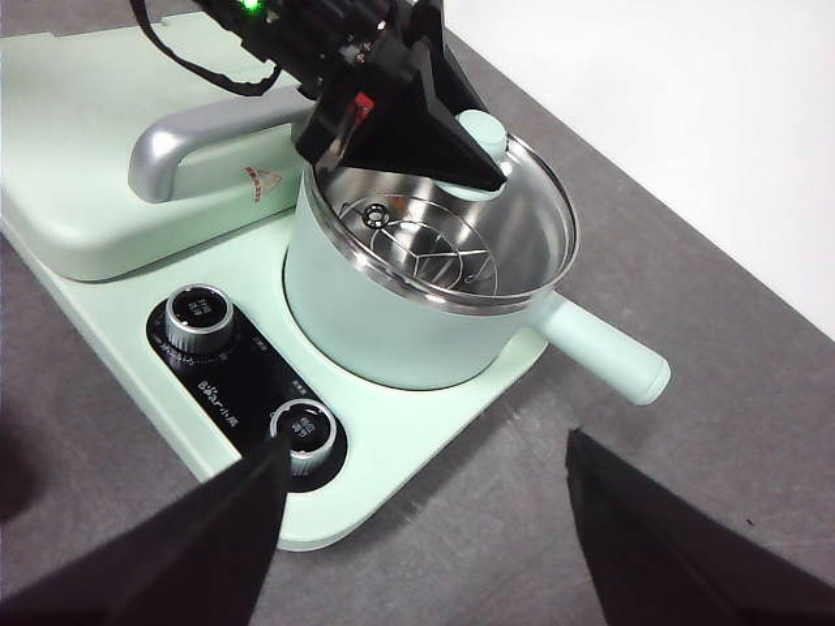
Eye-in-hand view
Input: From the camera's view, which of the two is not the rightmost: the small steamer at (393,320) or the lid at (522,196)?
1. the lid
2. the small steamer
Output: 2
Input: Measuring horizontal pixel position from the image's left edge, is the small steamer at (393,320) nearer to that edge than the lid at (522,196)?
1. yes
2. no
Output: 1
